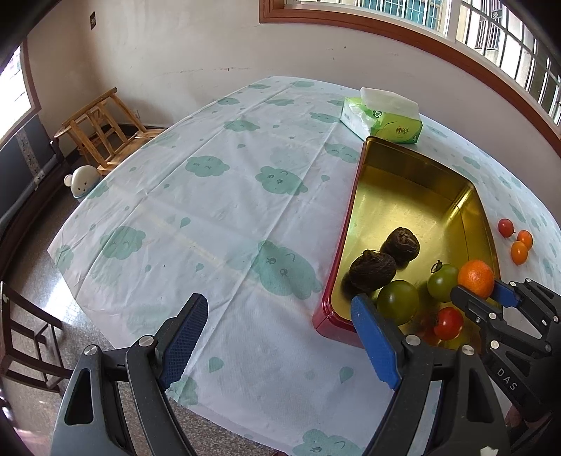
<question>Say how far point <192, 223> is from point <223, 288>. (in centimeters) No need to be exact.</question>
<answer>Straight line: 8 cm.</answer>
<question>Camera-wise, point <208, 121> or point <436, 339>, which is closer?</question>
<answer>Pretty sure it's point <436, 339>.</answer>
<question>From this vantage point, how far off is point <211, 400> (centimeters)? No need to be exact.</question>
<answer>Close to 12 cm.</answer>
